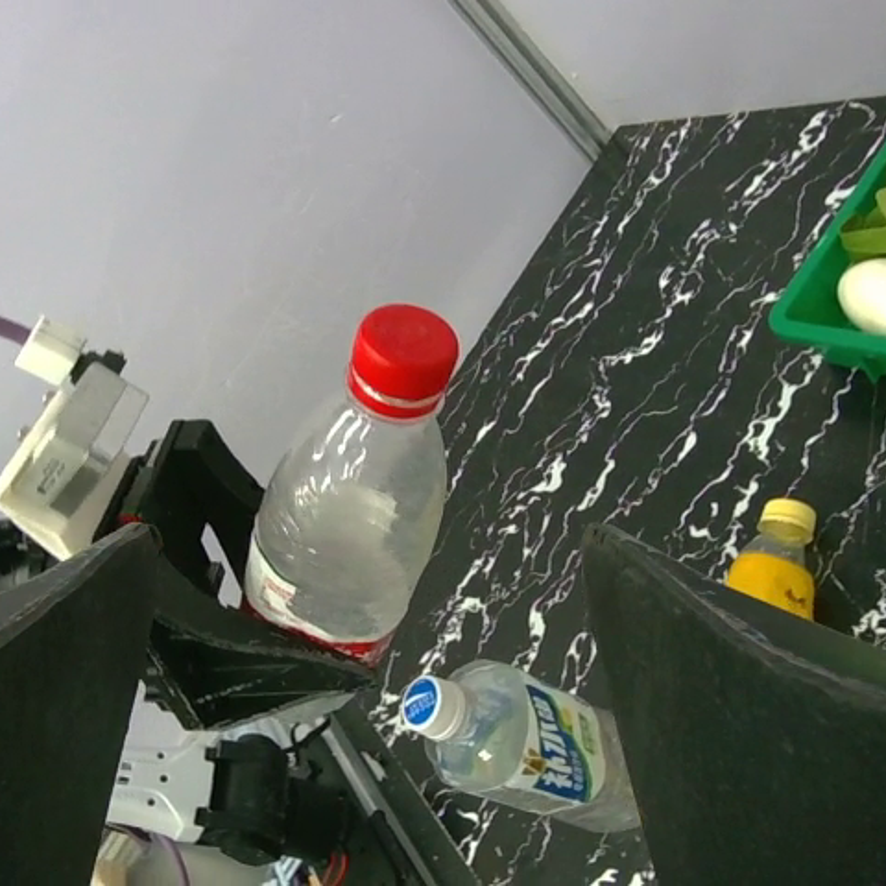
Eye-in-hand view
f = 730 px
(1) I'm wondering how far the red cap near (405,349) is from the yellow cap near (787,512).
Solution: 35.5 cm
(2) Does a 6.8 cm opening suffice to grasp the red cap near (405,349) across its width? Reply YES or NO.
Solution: YES
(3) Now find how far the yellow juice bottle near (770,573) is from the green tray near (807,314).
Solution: 19.1 cm
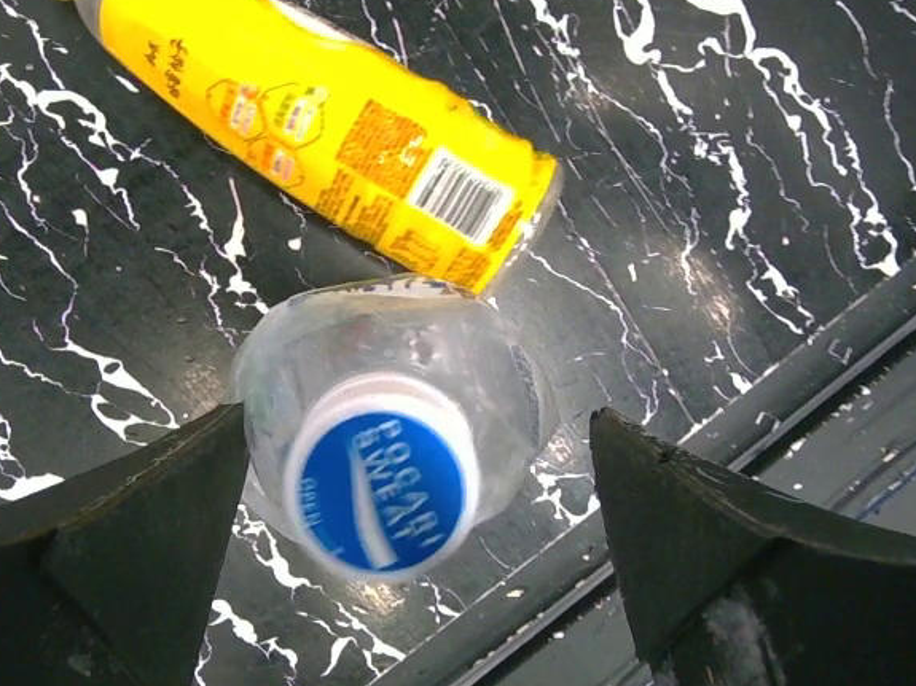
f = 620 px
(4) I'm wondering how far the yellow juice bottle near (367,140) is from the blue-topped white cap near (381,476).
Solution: 14.0 cm
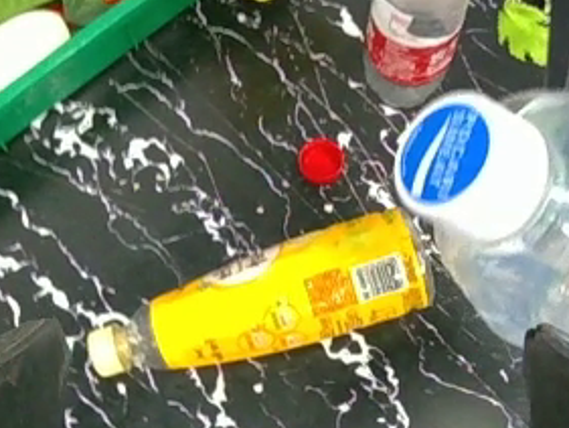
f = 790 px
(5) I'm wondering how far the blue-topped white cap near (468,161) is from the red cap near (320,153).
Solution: 40.6 cm
